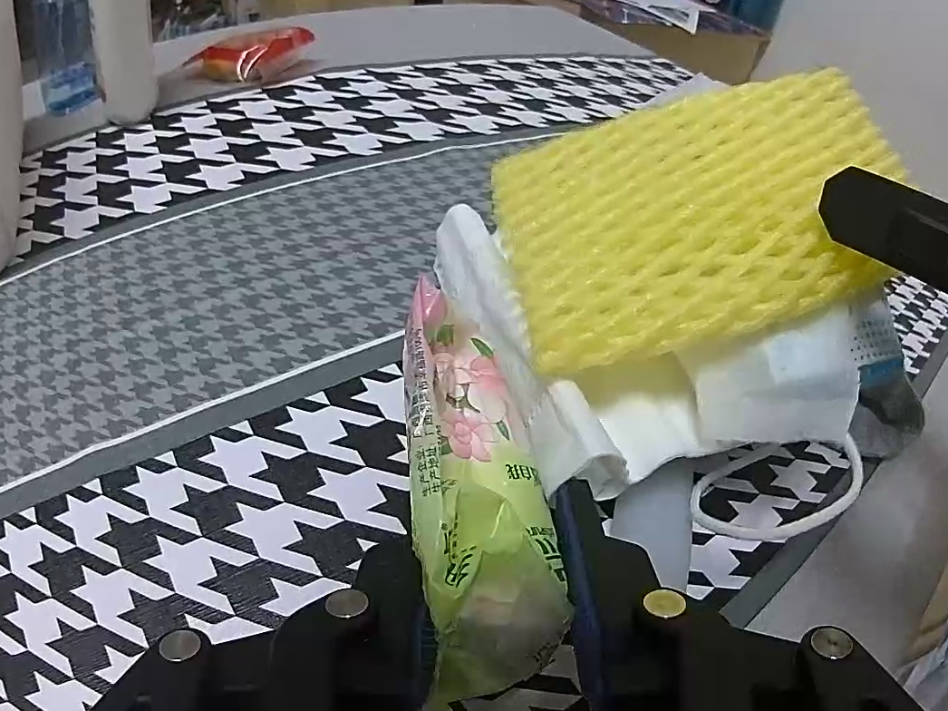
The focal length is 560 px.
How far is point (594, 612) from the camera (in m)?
0.079
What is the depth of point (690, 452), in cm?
13.1
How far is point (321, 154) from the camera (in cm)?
25.0
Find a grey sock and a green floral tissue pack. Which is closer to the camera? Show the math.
Grey sock: pixel (893, 409), depth ~ 17.5 cm
Green floral tissue pack: pixel (475, 491), depth ~ 9.1 cm
Compare the depths: 9.1 < 17.5
Answer: green floral tissue pack
